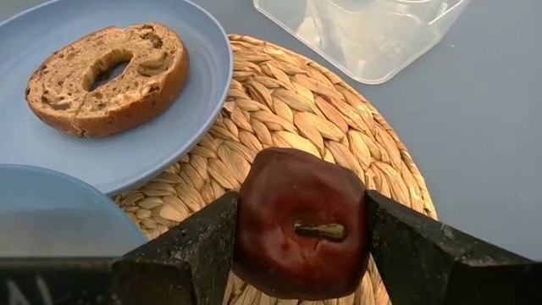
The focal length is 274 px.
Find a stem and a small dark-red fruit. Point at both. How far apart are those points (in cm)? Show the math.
Stem: pixel (322, 229), depth: about 9.4 cm
Small dark-red fruit: pixel (301, 221), depth: about 9.7 cm
Gap across the image: about 0.7 cm
Depth gap = 9.7 - 9.4 = 0.3 cm
Distance = sqrt(gap across the image^2 + depth gap^2) = sqrt(0.7^2 + 0.3^2) = 0.8 cm
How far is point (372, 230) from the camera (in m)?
0.094
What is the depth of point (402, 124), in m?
0.215
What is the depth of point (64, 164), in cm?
17.5
